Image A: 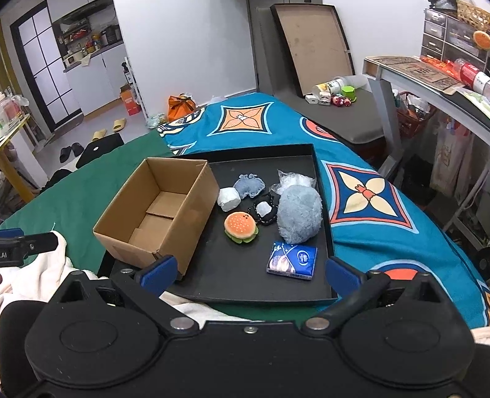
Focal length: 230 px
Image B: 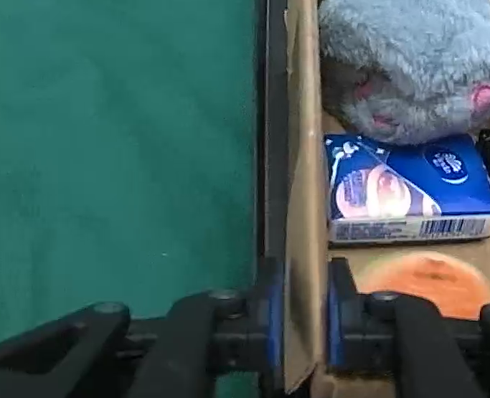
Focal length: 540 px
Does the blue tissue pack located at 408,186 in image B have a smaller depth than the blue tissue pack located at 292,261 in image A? Yes
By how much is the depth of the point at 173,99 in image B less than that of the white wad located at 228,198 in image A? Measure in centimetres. 14.6
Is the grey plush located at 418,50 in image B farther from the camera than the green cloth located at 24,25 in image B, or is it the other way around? green cloth
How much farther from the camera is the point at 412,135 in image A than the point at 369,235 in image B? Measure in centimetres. 34.1
